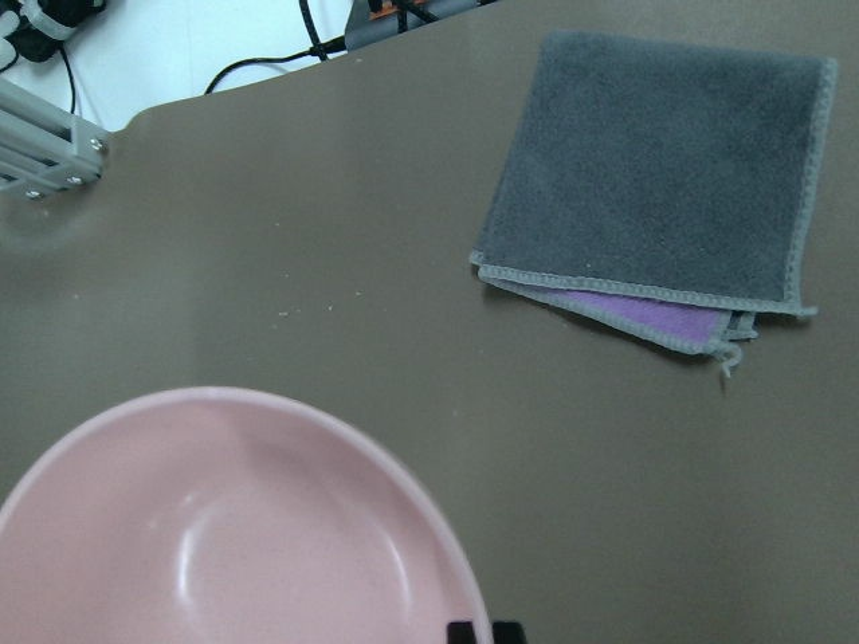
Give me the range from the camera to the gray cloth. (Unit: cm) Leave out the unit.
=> 26.4
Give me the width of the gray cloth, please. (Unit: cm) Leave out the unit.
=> 12.5
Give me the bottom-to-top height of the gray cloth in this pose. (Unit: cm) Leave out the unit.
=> 1.7
